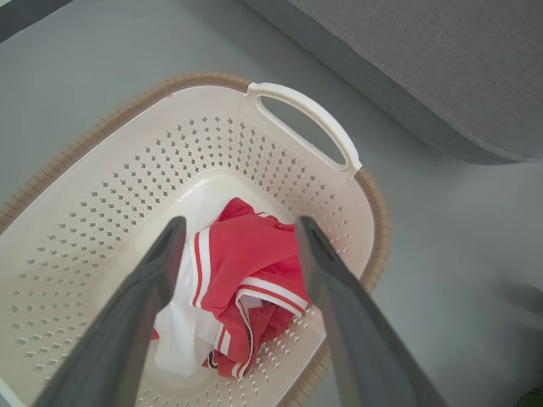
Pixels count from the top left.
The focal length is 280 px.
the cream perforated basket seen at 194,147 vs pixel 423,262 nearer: cream perforated basket seen at 194,147
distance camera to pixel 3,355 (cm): 16.2
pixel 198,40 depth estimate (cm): 42.8
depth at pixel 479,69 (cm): 25.7
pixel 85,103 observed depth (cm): 36.0
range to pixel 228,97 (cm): 25.5
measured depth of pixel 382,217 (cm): 21.9
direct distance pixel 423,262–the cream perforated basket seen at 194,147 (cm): 34.3
